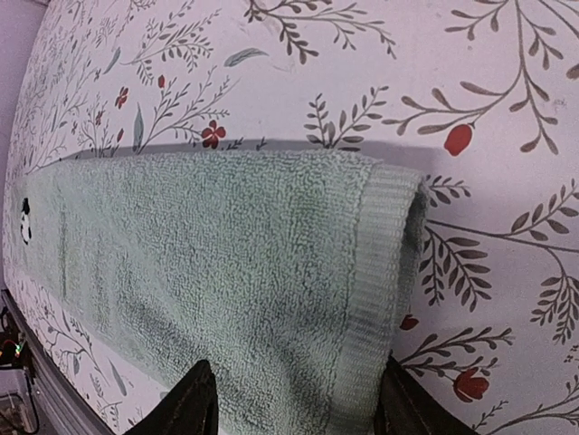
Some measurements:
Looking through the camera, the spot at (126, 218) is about 15.5cm away.
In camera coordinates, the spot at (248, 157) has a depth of 11.3cm.
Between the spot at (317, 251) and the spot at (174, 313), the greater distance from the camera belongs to the spot at (174, 313).
